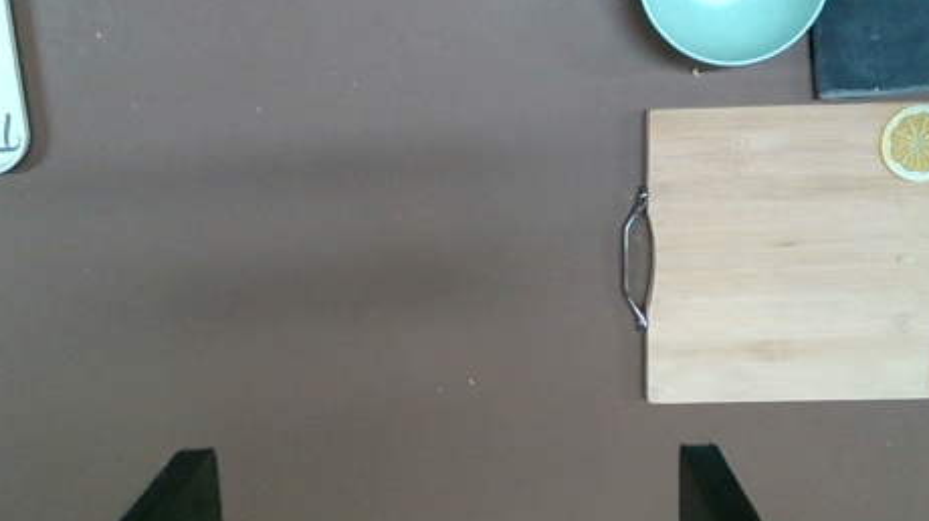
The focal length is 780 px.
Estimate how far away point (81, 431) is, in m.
0.657
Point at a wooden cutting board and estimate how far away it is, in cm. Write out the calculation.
Location: (806, 263)
Endpoints: (860, 104), (865, 399)
Span in the image = sqrt((865 - 860)^2 + (399 - 104)^2) = 295 px
True span: about 23.7 cm
Depth = focal length * true span / span in the image = 780 * 23.7 / 295 = 62.7 cm
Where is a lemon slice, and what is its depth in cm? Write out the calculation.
Location: (923, 136)
Endpoints: (920, 106), (920, 180)
Span in the image = 180 - 106 = 74 px
True span: about 5.7 cm
Depth = focal length * true span / span in the image = 780 * 5.7 / 74 = 60.1 cm
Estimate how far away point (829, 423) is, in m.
0.636
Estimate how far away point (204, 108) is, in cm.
60.9
